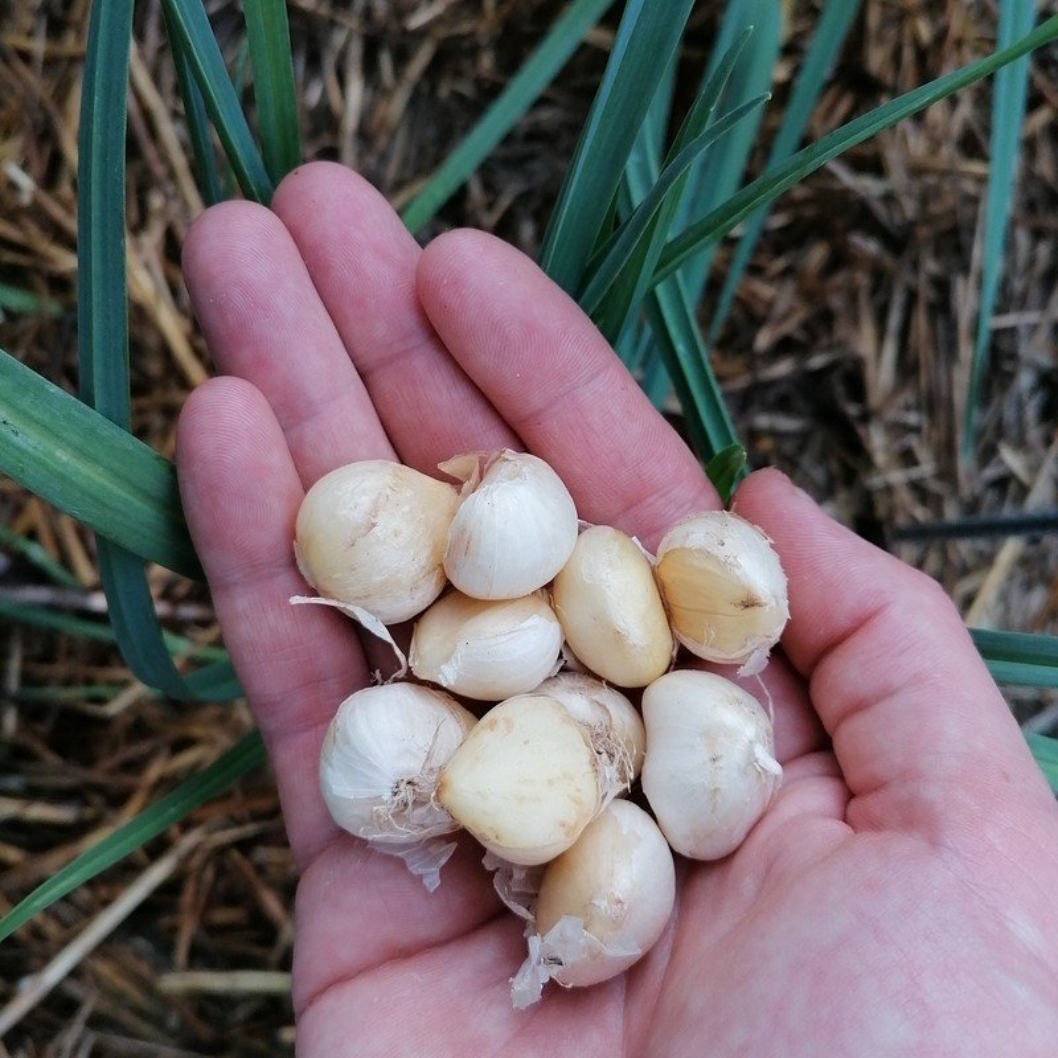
**Question:** Tell me how far into the scene the white garlic clove at pixel (598, 903) sits, measured from the camera.
[a] 123 mm
[b] 207 mm
**Answer:** [b]

**Question:** Give me the depth of the pile of garlic clove at pixel (544, 696).
[a] 395 mm
[b] 219 mm
**Answer:** [b]

**Question:** Measure the spot at pixel (269, 308) to the pile of garlic clove at pixel (544, 696), straight line.
[a] 48 mm
[b] 72 mm
[c] 33 mm
**Answer:** [b]

**Question:** What's the camera's distance to the spot at pixel (411, 784)?
[a] 443 mm
[b] 212 mm
**Answer:** [b]

